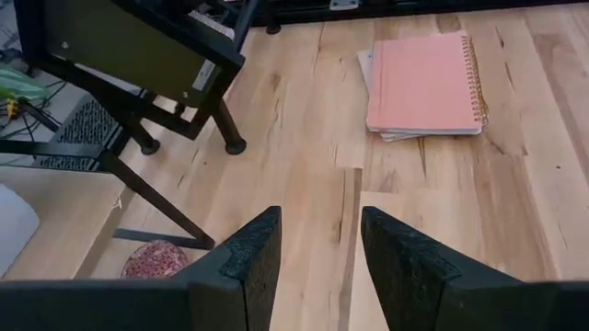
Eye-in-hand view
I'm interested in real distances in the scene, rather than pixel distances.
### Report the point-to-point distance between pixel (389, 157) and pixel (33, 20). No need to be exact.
398mm

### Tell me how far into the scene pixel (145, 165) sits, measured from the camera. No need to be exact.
426mm

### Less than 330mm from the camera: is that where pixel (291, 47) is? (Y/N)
N

